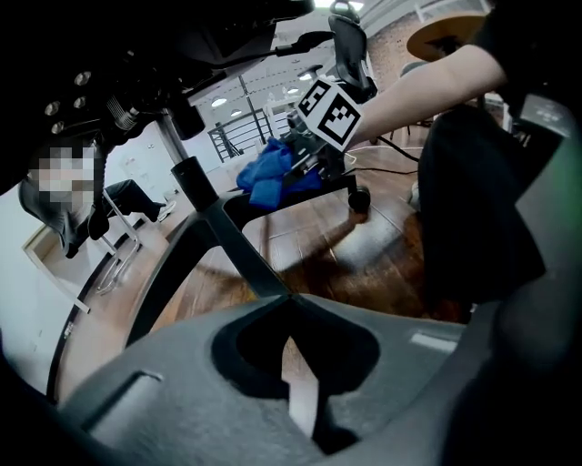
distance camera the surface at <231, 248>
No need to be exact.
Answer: 151 millimeters
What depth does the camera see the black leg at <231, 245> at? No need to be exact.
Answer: 154 millimeters
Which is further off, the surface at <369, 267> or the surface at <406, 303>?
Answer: the surface at <369, 267>
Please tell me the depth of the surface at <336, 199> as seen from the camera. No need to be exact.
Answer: 431 millimeters
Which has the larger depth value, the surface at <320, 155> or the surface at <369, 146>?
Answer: the surface at <369, 146>
